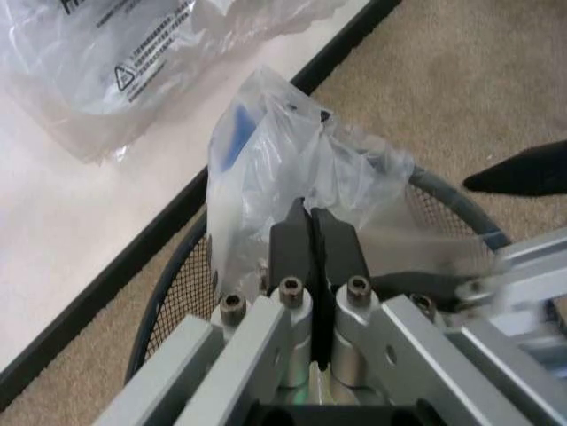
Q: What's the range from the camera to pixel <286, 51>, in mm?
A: About 488 millimeters.
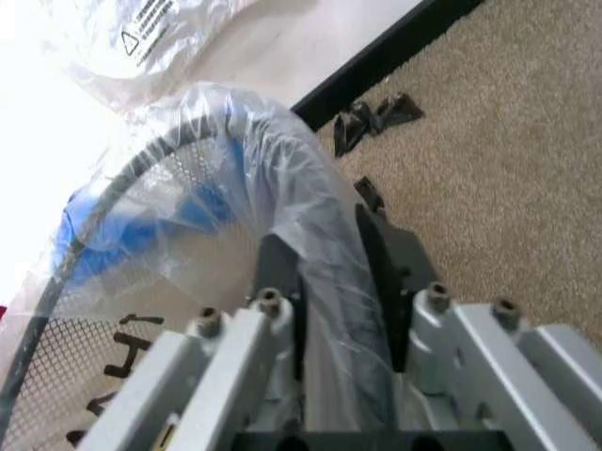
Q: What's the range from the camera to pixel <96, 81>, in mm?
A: About 337 millimeters.
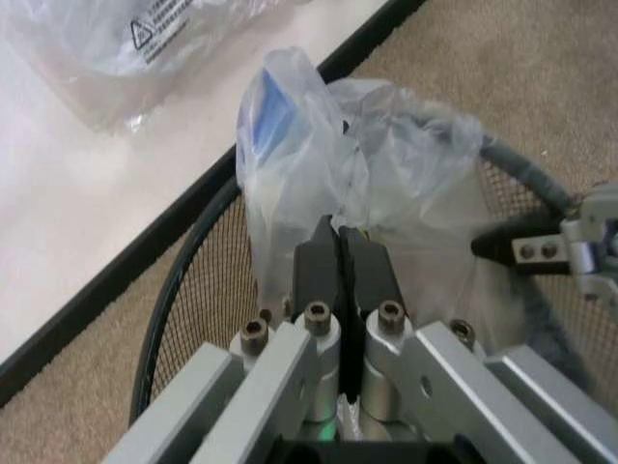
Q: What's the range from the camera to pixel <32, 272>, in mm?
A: About 395 millimeters.
